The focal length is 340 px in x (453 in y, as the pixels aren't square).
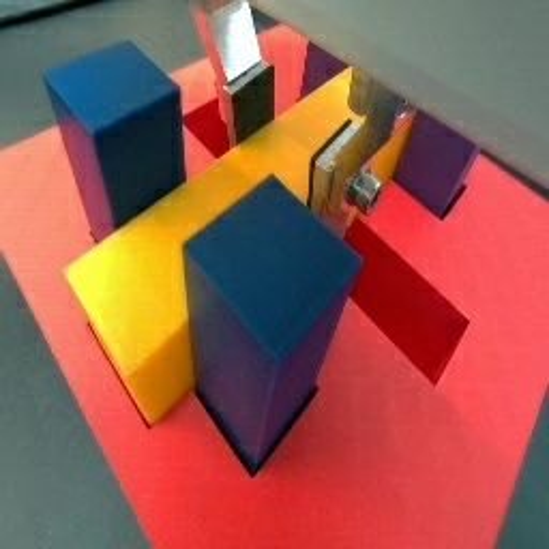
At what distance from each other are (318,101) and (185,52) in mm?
230

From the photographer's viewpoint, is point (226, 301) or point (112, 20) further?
point (112, 20)

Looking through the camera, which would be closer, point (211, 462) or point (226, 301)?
point (226, 301)

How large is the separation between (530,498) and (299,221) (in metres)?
0.178

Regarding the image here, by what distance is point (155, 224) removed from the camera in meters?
0.109

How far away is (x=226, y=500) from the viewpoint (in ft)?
0.331

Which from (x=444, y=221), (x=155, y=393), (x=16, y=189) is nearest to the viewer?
(x=155, y=393)

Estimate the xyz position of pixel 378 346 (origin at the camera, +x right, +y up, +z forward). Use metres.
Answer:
(0.044, -0.021, 0.133)

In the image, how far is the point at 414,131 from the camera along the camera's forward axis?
0.540 feet

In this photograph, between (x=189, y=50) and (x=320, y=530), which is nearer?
(x=320, y=530)

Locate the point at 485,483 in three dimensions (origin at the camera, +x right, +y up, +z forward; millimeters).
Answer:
(73, -53, 112)

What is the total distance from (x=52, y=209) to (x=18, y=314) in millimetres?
65

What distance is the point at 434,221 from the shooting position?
0.171m

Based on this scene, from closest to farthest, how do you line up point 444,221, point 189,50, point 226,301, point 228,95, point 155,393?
point 226,301 < point 155,393 < point 228,95 < point 444,221 < point 189,50

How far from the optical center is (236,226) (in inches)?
3.14

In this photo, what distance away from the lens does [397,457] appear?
0.370 ft

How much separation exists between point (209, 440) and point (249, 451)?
0.050 ft

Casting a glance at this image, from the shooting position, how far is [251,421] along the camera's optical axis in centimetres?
8.9

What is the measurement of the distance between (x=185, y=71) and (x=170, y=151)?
12.0 centimetres

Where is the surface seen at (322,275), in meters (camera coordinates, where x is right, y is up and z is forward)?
(0.012, 0.000, 0.075)

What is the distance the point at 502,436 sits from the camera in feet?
0.394

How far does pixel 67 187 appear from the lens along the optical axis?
0.154 m

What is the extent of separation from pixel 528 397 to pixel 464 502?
0.155 ft
